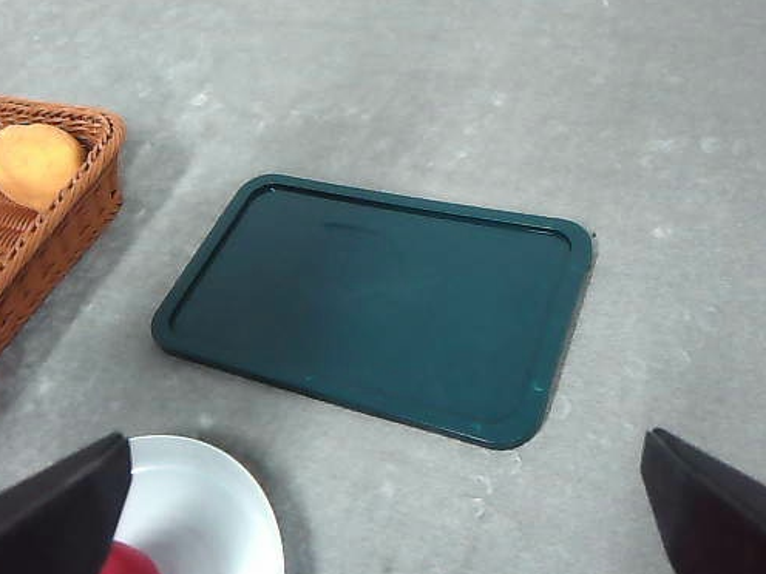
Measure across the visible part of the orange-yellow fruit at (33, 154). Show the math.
Physical size ≈ 6.0 cm
Edge pixels: (7, 195), (52, 127)
Size in the image = sqrt((52 - 7)^2 + (195 - 127)^2) = 82 px
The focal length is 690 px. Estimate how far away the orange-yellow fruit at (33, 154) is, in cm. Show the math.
Distance = focal length * physical size / size in the image = 690 * 6.0 / 82 = 50.5 cm
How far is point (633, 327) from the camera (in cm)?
40.2
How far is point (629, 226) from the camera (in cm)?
44.5
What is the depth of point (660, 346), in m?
0.392
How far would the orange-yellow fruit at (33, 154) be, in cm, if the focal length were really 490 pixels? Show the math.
Distance = focal length * physical size / size in the image = 490 * 6.0 / 82 = 35.9 cm
